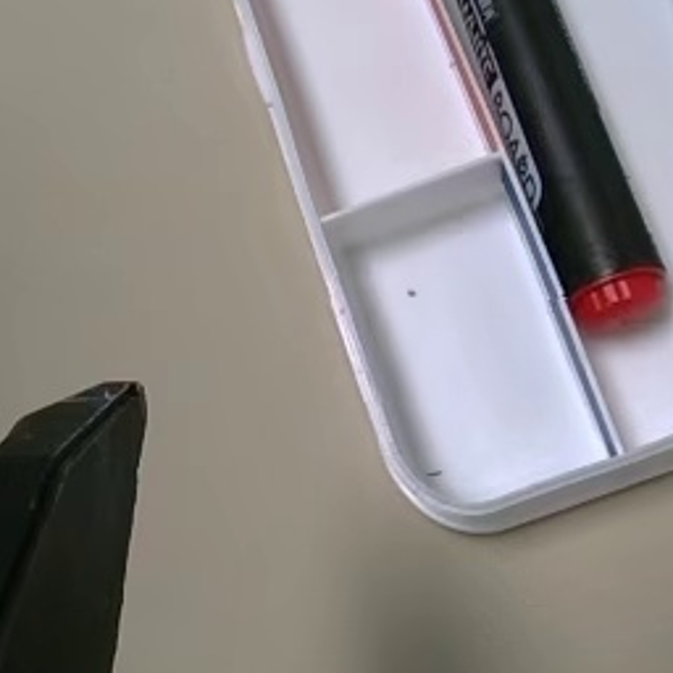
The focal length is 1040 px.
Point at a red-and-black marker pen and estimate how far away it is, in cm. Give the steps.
Position in the image: (545, 109)
Edges: (477, 68), (568, 34)
Apparent size = √((568 − 477)² + (68 − 34)²) = 97 px
Real size ≈ 1.8 cm
Distance = focal length × real size / apparent size = 1040 × 1.8 / 97 = 19.3 cm
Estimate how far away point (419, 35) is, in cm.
22.1
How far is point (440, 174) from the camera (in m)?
0.196
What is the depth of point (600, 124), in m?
0.193
